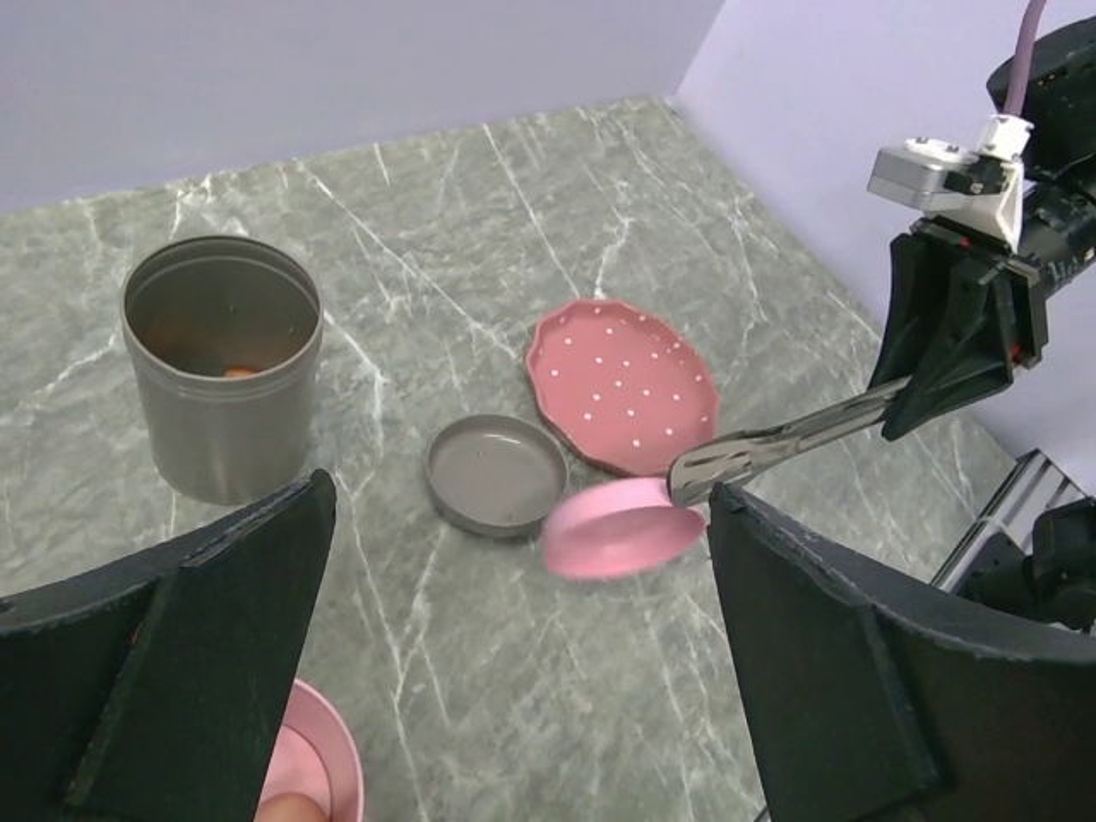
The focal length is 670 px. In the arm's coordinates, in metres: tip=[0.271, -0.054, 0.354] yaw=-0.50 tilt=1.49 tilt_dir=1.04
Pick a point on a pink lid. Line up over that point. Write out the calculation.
Pink lid: at (619, 530)
Spot straight below the gripper: (362, 739)
Error right in the image ≈ 0.142 m
Error up in the image ≈ 0.126 m
Image right, in the arm's axes = (cos(yaw), sin(yaw)) = (cos(-0.50), sin(-0.50)) = (0.878, -0.479)
Image up, in the arm's axes = (-sin(yaw), cos(yaw)) = (0.479, 0.878)
Move = error right × image right + error up × image up = 0.142 × (0.878, -0.479) + 0.126 × (0.479, 0.878) = (0.185, 0.043) m
Target = tip + move = (0.271, -0.054) + (0.185, 0.043) = (0.456, -0.011) m
Length of the move = √(0.185² + 0.043²) = 0.190 m
Lined up before the move (within 0.02 m)? 0.190 ≥ 0.02, so no
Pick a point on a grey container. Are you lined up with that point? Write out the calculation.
Grey container: at (214, 307)
Spot straight below the gripper: (362, 739)
Error right in the image ≈ -0.142 m
Error up in the image ≈ 0.233 m
Image right, in the arm's axes = (cos(yaw), sin(yaw)) = (cos(-0.50), sin(-0.50)) = (0.878, -0.479)
Image up, in the arm's axes = (-sin(yaw), cos(yaw)) = (0.479, 0.878)
Move = error right × image right + error up × image up = -0.142 × (0.878, -0.479) + 0.233 × (0.479, 0.878) = (-0.013, 0.273) m
Target = tip + move = (0.271, -0.054) + (-0.013, 0.273) = (0.258, 0.219) m
Length of the move = √((-0.013)² + 0.273²) = 0.273 m
Lined up (within 0.02 m)? 0.273 ≥ 0.02, so no
